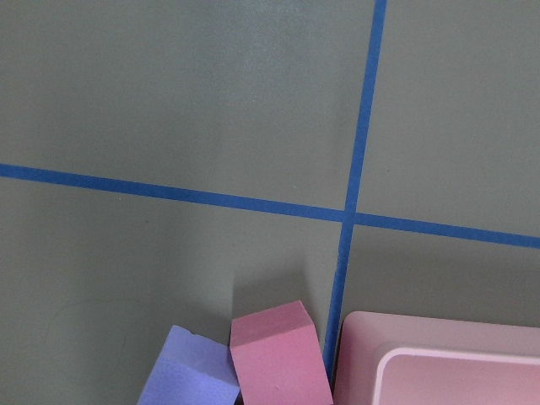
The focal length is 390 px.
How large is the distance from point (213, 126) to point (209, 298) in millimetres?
140

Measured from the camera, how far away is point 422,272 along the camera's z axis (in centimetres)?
33.2

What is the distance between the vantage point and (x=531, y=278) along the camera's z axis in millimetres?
341

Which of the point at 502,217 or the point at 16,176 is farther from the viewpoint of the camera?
the point at 502,217

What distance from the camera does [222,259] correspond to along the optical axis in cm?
31.7

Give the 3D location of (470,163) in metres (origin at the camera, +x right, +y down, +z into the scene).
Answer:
(0.171, -0.032, 0.332)

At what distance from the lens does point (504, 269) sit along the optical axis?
0.339m

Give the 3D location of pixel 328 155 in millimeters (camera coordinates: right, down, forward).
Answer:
(48, -37, 321)

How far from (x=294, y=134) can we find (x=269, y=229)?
3.17 inches

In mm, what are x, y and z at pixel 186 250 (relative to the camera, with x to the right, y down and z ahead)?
(-67, 40, 315)

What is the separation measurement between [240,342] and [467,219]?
0.713ft

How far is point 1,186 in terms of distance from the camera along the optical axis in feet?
0.985

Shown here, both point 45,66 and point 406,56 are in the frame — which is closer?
point 45,66

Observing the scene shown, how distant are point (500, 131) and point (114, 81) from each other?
32.2 centimetres

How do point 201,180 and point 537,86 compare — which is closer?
point 201,180

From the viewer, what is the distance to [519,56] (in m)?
0.330

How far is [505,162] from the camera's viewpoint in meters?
0.334

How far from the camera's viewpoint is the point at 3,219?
0.301 meters

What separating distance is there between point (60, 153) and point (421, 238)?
0.301 metres

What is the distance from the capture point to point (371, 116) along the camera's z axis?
32.2 cm

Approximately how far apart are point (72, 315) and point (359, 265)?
0.776 ft
